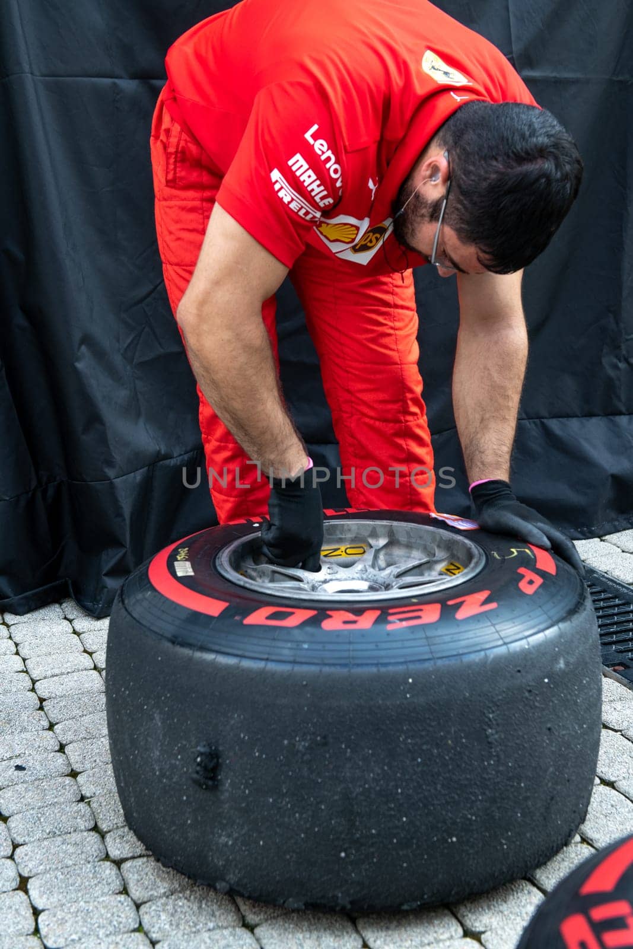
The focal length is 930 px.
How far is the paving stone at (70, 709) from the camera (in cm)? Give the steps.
Opposite edges: (45, 713), (104, 699)
Actual size: about 15.7 cm
Size in pixels = sqrt((104 - 45)^2 + (713 - 699)^2) = 61 px
Depth = focal length * actual size / size in pixels = 930 * 15.7 / 61 = 239.4 cm
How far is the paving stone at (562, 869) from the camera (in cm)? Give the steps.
Opposite edges: (538, 886), (586, 843)
Actual size: about 12.0 cm
Size in pixels = sqrt((586 - 538)^2 + (886 - 843)^2) = 64 px
Depth = focal length * actual size / size in pixels = 930 * 12.0 / 64 = 174.4 cm
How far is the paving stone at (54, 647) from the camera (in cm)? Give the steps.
Opposite edges: (18, 650), (81, 642)
Actual size: about 18.9 cm
Size in pixels = sqrt((81 - 18)^2 + (650 - 642)^2) = 64 px
Depth = focal length * actual size / size in pixels = 930 * 18.9 / 64 = 274.6 cm
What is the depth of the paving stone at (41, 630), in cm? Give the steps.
Opposite edges: (10, 633), (71, 629)
Actual size: about 19.1 cm
Size in pixels = sqrt((71 - 10)^2 + (633 - 629)^2) = 61 px
Depth = focal length * actual size / size in pixels = 930 * 19.1 / 61 = 291.2 cm
